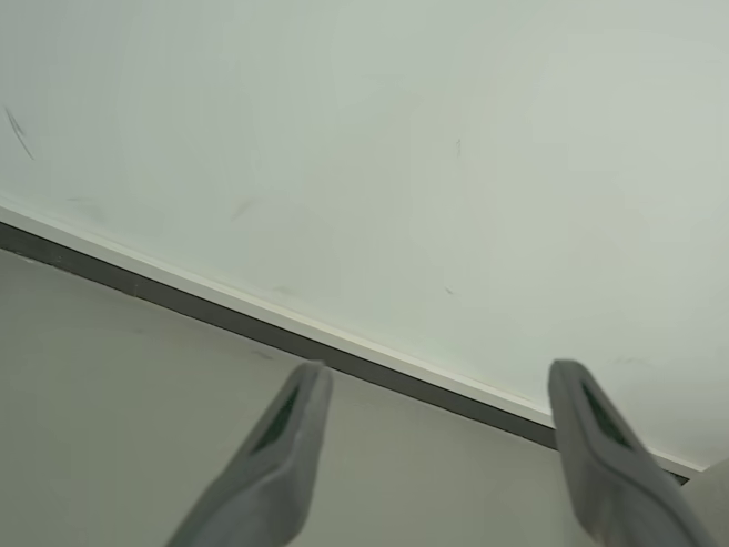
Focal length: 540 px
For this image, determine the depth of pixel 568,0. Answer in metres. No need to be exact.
Approx. 0.53 metres
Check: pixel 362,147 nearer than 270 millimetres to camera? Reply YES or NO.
NO
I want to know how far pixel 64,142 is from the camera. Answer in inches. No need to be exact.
Approx. 27 inches
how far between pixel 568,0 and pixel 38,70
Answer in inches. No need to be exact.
Approx. 22 inches
